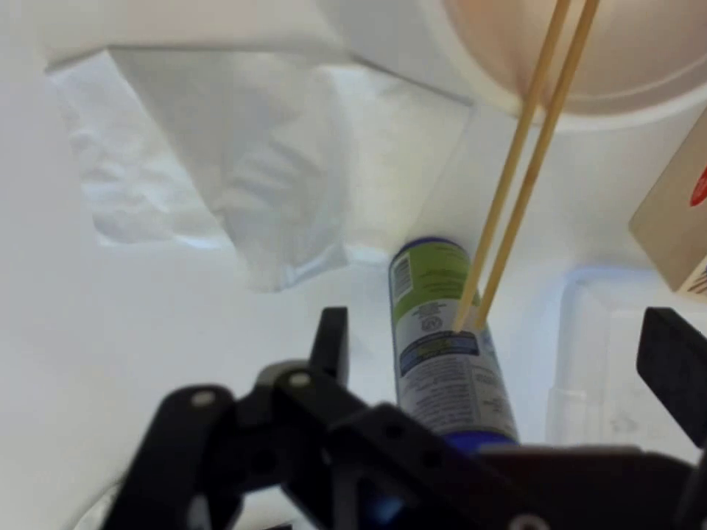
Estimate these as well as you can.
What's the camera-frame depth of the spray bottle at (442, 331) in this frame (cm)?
Roughly 26.1 centimetres
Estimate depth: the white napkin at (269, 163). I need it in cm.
Roughly 29.3 centimetres
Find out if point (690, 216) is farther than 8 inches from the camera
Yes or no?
Yes
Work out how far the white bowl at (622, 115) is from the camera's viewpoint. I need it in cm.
Roughly 21.7 centimetres
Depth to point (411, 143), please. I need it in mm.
Roughly 284 millimetres
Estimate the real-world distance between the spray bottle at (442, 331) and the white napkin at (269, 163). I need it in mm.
Roughly 128 millimetres
